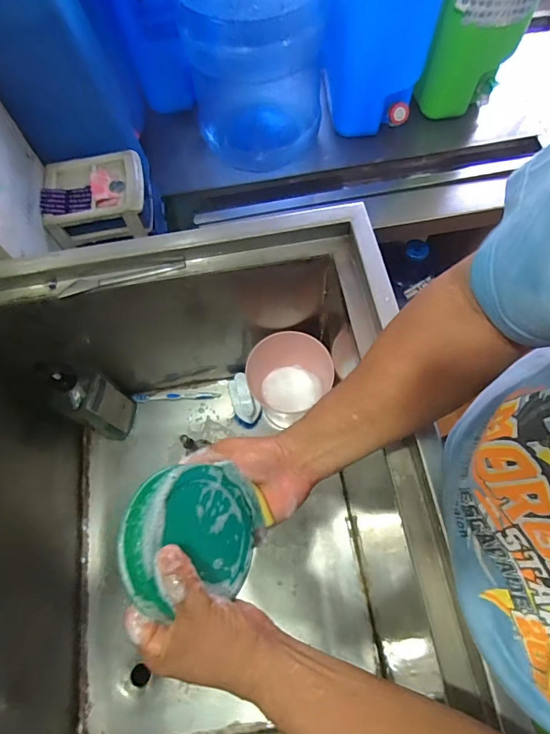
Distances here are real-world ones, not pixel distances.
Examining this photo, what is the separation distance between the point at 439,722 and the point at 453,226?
2.764 feet

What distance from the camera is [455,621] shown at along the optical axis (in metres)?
0.39

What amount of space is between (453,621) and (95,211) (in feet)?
2.43

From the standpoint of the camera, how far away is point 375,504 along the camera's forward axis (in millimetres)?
784

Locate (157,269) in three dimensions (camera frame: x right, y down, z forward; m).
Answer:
(-0.156, -0.130, 0.548)

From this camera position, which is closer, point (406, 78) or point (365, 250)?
point (365, 250)

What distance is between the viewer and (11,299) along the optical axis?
54.0cm

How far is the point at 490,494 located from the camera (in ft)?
0.93

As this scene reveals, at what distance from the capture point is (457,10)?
2.422 feet

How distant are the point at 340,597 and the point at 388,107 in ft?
3.31

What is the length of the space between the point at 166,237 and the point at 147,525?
367 millimetres

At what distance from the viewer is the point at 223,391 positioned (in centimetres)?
88.0

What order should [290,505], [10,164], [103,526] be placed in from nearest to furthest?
[290,505] → [10,164] → [103,526]

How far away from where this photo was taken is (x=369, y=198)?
0.87m

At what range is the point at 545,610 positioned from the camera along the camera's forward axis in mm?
272

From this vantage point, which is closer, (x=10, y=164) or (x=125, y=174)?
(x=10, y=164)

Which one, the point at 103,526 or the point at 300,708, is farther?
the point at 103,526

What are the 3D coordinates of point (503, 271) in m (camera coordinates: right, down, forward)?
(0.151, -0.063, 0.272)

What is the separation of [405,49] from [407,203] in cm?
29.0

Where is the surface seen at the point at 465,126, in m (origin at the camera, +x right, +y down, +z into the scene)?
(0.433, -0.547, 0.938)

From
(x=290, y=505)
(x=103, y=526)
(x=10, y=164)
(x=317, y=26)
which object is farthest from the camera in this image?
(x=103, y=526)

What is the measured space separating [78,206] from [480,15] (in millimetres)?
793

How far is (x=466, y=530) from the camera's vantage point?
305 millimetres
